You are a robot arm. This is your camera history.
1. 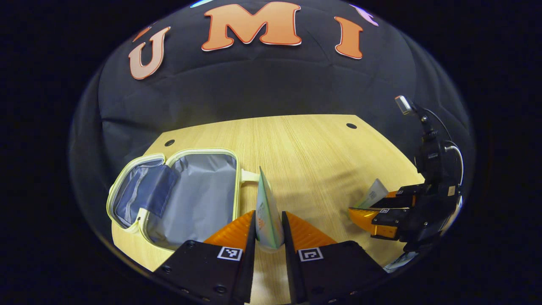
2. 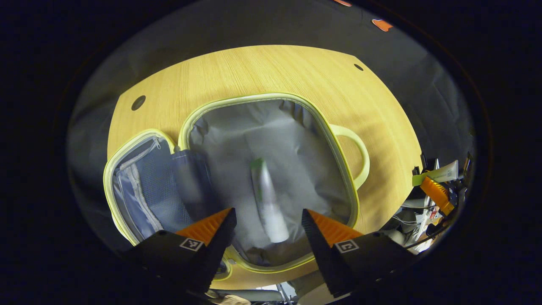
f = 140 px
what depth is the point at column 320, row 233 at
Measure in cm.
9.1 cm

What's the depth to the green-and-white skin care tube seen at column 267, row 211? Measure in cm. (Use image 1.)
10.8 cm

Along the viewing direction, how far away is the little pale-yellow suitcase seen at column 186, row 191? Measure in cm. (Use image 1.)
30.3 cm

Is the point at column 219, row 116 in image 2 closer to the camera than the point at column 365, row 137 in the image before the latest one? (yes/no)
yes

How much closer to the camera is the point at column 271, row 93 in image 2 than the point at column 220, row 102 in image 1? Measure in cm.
30.1 cm

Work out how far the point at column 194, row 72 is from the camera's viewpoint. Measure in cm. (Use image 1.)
37.3 cm

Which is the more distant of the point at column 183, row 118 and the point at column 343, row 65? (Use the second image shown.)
the point at column 343, row 65

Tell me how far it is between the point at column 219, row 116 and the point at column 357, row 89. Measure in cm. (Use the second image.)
47.9 cm

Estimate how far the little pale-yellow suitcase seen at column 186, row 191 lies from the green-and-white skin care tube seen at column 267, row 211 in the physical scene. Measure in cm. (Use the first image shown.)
30.2 cm

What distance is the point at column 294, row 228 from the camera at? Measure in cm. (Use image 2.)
21.3 cm

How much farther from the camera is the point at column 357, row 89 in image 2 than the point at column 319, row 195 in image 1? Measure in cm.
7.0 cm

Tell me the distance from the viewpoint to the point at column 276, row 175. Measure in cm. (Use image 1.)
35.6 cm

